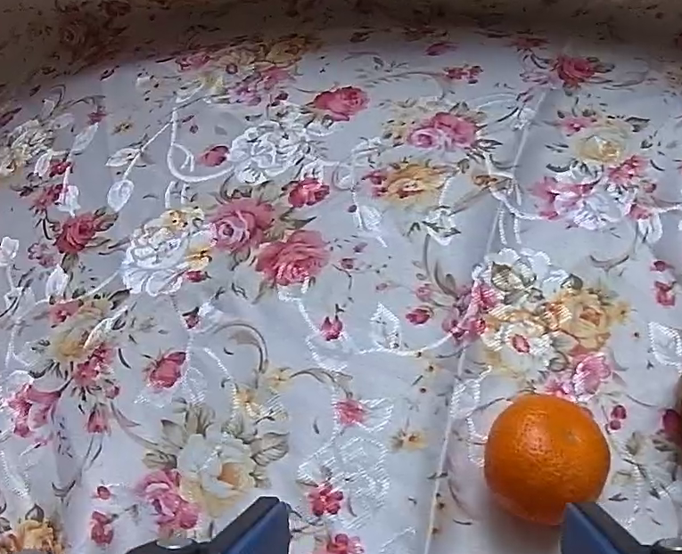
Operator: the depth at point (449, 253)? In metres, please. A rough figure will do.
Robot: Somewhere near 0.26 metres.
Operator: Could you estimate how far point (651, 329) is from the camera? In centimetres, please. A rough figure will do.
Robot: Its depth is about 23 centimetres.
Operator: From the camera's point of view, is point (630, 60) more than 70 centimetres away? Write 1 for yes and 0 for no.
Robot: 0
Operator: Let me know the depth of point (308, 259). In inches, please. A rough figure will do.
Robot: Estimated at 10 inches.
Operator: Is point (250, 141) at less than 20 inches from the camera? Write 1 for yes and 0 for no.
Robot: 1
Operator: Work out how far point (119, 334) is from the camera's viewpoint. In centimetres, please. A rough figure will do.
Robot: I'd say 26 centimetres.
